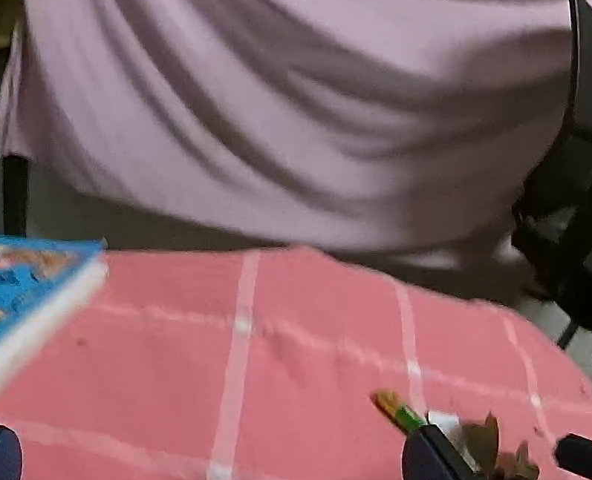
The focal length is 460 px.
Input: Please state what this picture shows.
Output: The picture shows a low, close view across a pink fabric surface with pale lines, with a few partly visible objects near its edges and a draped mauve cloth behind it.
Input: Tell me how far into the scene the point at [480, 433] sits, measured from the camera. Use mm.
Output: 213 mm
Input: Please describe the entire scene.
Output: A reddish-pink fabric surface with a grid of pale lines fills the lower part of the view, with a blue and white object at the left and a thin, partly green item among small brown and white things at the lower right. Behind it, a pale mauve cloth hangs in loose folds, and a dark object stands at the right edge. Dark rounded shapes, which may be parts of the gripper, intrude along the bottom of the image.
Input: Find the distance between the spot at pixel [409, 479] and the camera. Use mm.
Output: 102 mm
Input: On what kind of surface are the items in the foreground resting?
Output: They are resting on a soft-looking reddish-pink fabric surface with pale crossing lines.
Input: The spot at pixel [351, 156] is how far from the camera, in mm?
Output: 967 mm
